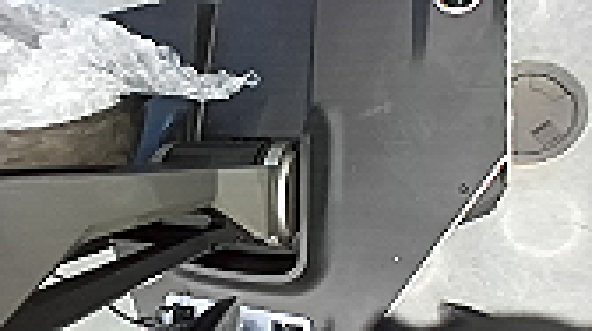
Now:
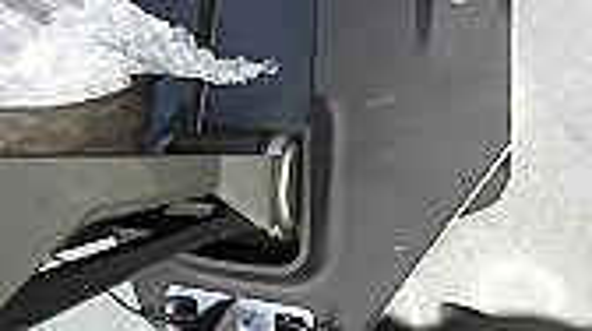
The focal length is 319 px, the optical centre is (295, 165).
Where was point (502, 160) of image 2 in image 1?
[498, 170]
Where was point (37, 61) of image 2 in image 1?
[27, 84]
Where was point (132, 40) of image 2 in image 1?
[118, 61]
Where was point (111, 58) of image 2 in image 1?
[97, 79]
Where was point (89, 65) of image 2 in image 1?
[77, 86]
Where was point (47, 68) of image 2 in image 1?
[37, 90]
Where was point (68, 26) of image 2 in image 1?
[57, 49]
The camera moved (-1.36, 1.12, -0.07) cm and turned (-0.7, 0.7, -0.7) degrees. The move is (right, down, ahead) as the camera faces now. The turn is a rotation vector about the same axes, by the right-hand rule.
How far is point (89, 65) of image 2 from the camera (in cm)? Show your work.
Match in image 1: (77, 86)
Lens distortion: small
Without the rotation = (77, 86) rotated by (0.7, -0.7, 0.7) degrees = (72, 78)
Disparity in x = 72 - 89 = -17 px
Pixels from centre = 72 - 295 = -223 px
Depth = (focal length × move right - pixels from centre × move ahead) / disparity = (319 × (-1.36) - (-223) × (-0.07)) / (-17) = (-433.84 - 15.61) / (-17) = -449.45 / (-17) = 26.4 cm
